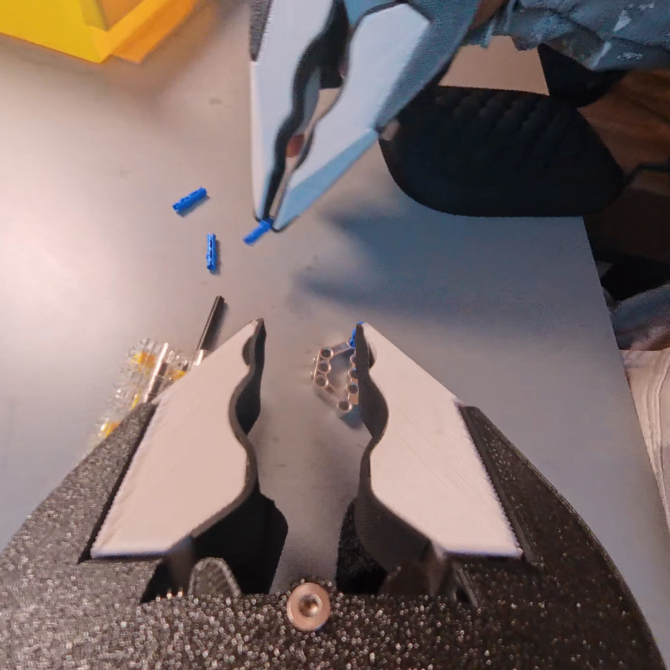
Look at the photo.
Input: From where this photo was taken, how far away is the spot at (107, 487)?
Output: 6.8 centimetres
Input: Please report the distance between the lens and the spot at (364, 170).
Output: 28.1 centimetres
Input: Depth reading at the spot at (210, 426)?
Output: 8.5 centimetres
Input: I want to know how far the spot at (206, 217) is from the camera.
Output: 23.1 centimetres
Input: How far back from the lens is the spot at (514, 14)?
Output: 23.5 centimetres
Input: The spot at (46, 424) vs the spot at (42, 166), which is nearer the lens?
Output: The spot at (46, 424)
